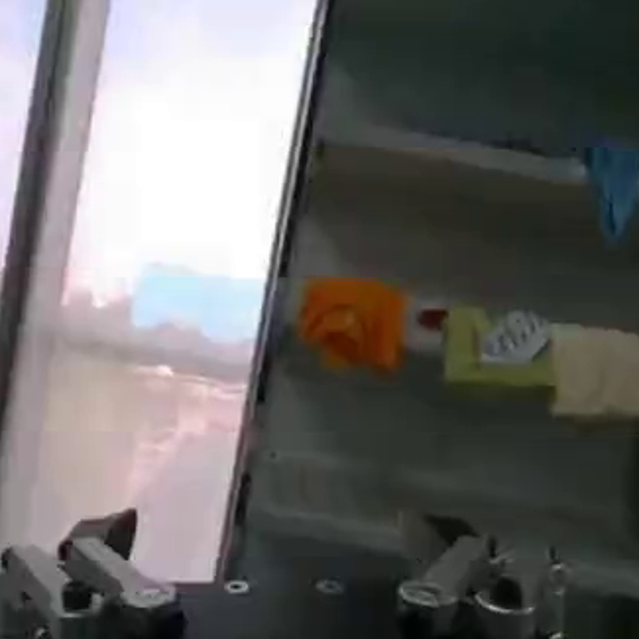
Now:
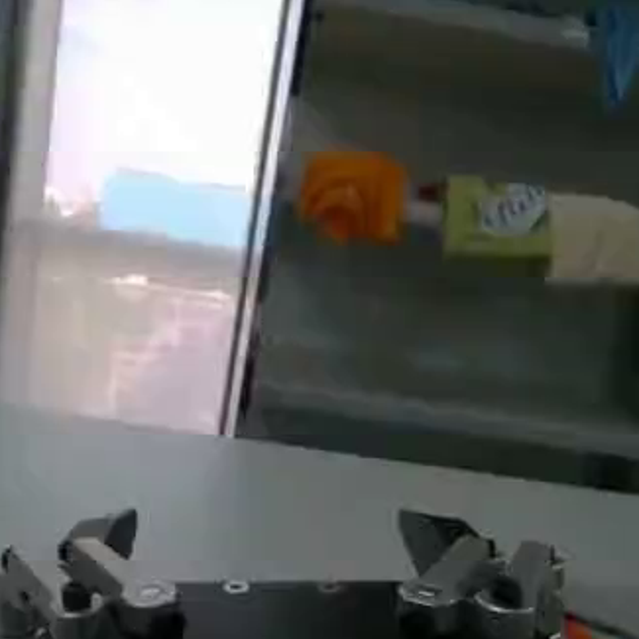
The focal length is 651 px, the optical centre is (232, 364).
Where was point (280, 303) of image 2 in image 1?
[282, 419]
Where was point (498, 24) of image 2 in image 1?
[495, 162]
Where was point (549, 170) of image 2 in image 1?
[557, 294]
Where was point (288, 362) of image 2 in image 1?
[289, 483]
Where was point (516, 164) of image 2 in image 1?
[523, 287]
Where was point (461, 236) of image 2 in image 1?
[461, 365]
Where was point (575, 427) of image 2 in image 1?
[589, 565]
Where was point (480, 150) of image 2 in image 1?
[487, 273]
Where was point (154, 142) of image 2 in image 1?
[168, 257]
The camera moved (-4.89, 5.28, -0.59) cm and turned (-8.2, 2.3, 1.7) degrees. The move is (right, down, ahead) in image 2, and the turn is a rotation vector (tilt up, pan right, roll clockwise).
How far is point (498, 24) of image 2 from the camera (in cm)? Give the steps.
In image 1: (495, 162)
Lens distortion: small
Without the rotation = (495, 162) rotated by (8.2, -2.3, -1.7) degrees = (471, 51)
Parallax in x = 471 - 498 = -27 px
Pixels from centre = 471 - 232 = 239 px
Depth = (focal length · move right - pixels from centre · move ahead) / parallax = (651 · (-4.89) - 239 · (-0.59)) / (-27) = (-3183.39 - (-141.01)) / (-27) = -3042.38 / (-27) = 112.7 cm
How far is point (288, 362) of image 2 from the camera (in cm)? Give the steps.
In image 1: (289, 483)
Lens distortion: small
Without the rotation = (289, 483) rotated by (8.2, -2.3, -1.7) degrees = (264, 387)
Parallax in y = 387 - 362 = 25 px
Pixels from centre = 387 - 364 = 23 px
Depth = (focal length · move down - pixels from centre · move ahead) / parallax = (651 · 5.28 - 23 · (-0.59)) / 25 = (3437.28 - (-13.57)) / 25 = 3450.85 / 25 = 138.0 cm
